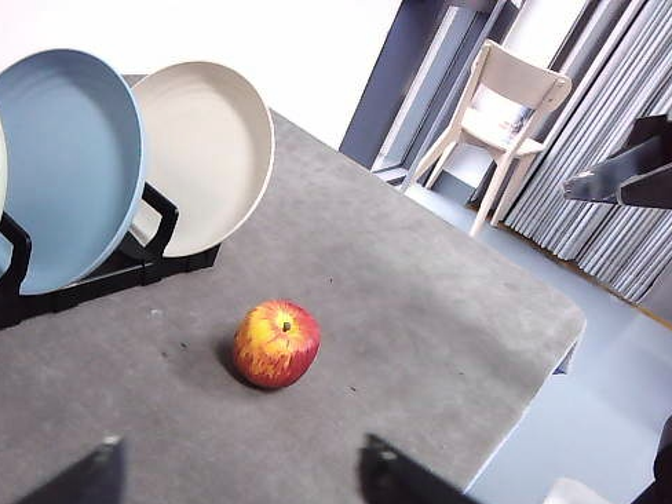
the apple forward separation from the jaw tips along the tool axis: 14in
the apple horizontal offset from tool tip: right 1in
